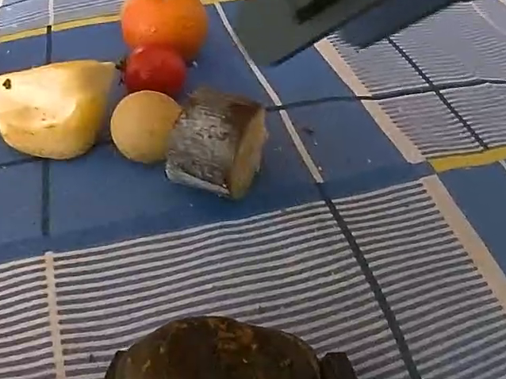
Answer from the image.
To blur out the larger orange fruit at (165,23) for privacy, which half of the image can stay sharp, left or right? Right
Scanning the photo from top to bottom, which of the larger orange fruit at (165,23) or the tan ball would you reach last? The tan ball
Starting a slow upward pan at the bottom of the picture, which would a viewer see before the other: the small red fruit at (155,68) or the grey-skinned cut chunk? The grey-skinned cut chunk
